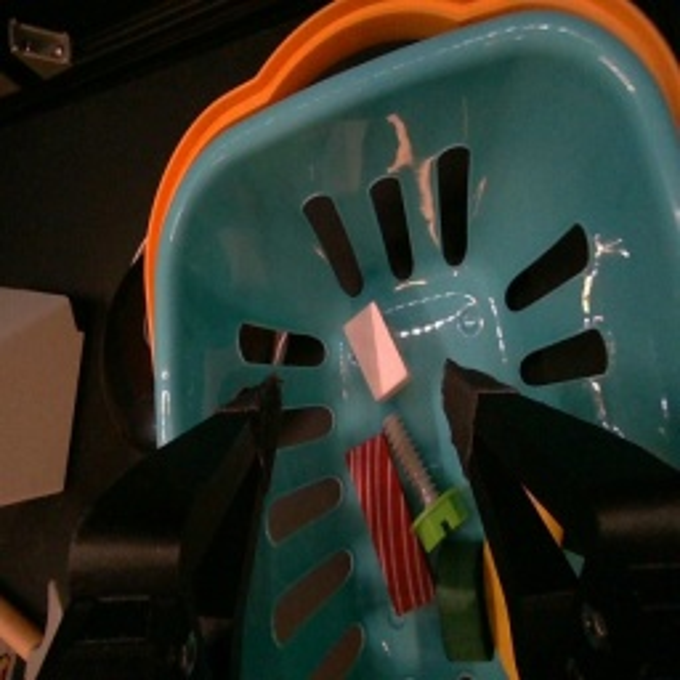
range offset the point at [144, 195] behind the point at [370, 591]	7 centimetres
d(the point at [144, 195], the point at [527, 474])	30 centimetres
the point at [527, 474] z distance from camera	9 centimetres
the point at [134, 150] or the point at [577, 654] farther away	The point at [134, 150]
